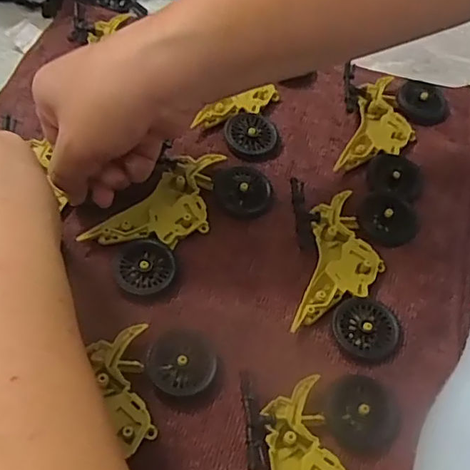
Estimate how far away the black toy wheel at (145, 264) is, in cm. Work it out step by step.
Edges: (114, 268), (176, 268)
Real span ≈ 3.6 cm
Apparent span = 176 − 114 = 62 px
Focal length ≈ 530 px
Distance = focal length × real span / apparent span = 530 × 3.6 / 62 = 30.8 cm
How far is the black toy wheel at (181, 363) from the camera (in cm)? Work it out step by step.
Edges: (145, 363), (217, 363)
Real span ≈ 3.8 cm
Apparent span = 217 − 145 = 72 px
Distance = focal length × real span / apparent span = 530 × 3.8 / 72 = 28.0 cm
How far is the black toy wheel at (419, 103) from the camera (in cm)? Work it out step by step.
Edges: (396, 102), (448, 102)
Real span ≈ 3.9 cm
Apparent span = 448 − 396 = 52 px
Distance = focal length × real span / apparent span = 530 × 3.9 / 52 = 39.8 cm
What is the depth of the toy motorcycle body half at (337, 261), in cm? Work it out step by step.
Edges: (349, 190), (292, 332)
Real span ≈ 9.2 cm
Apparent span = √((349 − 292)² + (332 − 190)²) = 153 px
Distance = focal length × real span / apparent span = 530 × 9.2 / 153 = 31.9 cm
